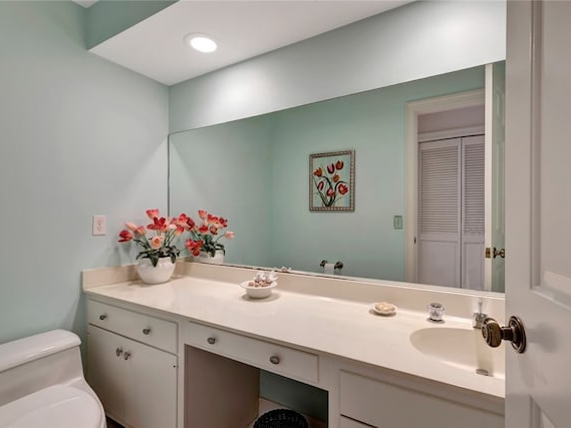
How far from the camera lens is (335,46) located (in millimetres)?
1418

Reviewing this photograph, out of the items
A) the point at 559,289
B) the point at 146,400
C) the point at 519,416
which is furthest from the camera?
the point at 146,400

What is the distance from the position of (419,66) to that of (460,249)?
79 centimetres

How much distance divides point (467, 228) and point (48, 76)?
2121 mm

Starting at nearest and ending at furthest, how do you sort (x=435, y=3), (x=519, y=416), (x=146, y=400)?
(x=519, y=416) < (x=435, y=3) < (x=146, y=400)

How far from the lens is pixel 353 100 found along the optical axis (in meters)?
1.41

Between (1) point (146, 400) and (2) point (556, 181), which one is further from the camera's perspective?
(1) point (146, 400)

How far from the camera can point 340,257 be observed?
1.51m

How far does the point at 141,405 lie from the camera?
1.40 meters

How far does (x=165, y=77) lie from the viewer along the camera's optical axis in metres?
1.97

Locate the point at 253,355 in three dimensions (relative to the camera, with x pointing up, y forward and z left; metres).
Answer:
(-0.51, 1.05, 0.11)

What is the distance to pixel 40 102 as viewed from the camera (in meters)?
1.49

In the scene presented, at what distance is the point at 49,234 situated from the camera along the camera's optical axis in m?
1.53

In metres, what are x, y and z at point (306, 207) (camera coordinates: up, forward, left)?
(0.03, 1.62, -0.12)

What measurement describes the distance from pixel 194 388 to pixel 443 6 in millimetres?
1926

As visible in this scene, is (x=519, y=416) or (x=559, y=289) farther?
(x=519, y=416)

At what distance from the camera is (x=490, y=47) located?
1.07 m

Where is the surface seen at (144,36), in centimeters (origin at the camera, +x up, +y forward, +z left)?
(92, 152, 73)

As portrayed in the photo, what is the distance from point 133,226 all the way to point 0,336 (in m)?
0.76

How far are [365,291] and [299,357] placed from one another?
54 centimetres

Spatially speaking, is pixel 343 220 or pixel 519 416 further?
pixel 343 220

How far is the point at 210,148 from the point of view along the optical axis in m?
2.00

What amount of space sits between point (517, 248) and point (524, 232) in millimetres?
41
